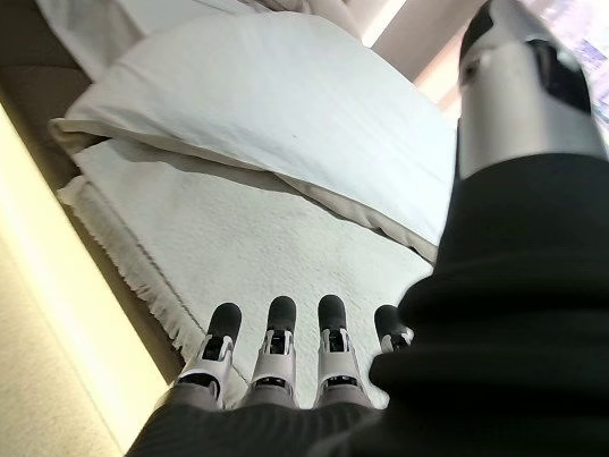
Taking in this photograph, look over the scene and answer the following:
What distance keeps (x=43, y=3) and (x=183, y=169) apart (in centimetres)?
55.3

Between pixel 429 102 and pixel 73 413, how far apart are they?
92.1cm

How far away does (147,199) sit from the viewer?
515 millimetres

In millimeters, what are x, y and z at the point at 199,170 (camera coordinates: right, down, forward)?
(-163, -90, 535)

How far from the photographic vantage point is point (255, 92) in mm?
547

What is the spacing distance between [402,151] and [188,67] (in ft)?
1.359

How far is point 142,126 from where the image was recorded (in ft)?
1.636

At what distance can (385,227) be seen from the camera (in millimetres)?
556

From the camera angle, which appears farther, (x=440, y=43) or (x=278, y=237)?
(x=440, y=43)

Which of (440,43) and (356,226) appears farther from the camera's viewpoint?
(440,43)

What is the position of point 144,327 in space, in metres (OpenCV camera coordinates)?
(-0.224, 0.138, 0.492)

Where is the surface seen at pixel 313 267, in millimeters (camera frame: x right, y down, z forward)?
(13, 54, 495)

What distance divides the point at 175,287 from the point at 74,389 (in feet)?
0.821

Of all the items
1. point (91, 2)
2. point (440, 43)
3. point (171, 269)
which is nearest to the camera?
point (171, 269)

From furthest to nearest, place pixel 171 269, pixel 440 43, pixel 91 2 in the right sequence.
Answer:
pixel 440 43 → pixel 91 2 → pixel 171 269

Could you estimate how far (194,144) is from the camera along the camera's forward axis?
0.503m

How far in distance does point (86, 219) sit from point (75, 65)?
14.80 inches

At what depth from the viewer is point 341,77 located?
74.9 cm

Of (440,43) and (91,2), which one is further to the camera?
(440,43)

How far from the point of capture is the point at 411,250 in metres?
0.579

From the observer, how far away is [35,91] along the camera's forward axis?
1.978ft

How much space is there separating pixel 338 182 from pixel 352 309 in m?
0.188

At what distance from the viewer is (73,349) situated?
56.5 centimetres
